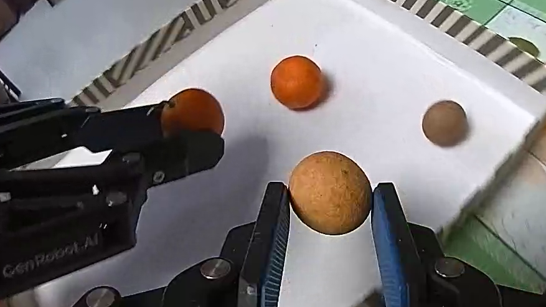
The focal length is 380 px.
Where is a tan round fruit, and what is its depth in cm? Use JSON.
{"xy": [330, 202], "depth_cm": 11.1}
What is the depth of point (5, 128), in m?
0.12
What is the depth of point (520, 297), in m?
0.07
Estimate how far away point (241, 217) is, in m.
0.20
